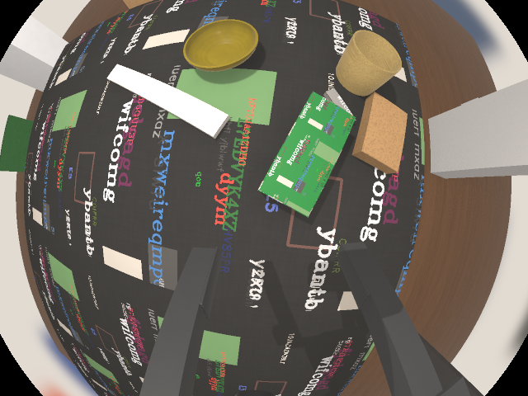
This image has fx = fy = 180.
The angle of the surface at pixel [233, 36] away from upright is 54 degrees.
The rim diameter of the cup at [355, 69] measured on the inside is 7cm.
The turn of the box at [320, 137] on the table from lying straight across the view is 61 degrees.
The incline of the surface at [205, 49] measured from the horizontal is 32 degrees.
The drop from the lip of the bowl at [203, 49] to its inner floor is 3cm.
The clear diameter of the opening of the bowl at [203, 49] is 9cm.
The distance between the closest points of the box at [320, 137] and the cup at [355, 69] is 6cm.
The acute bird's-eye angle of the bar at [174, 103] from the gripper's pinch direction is 34 degrees.
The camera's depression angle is 88 degrees.
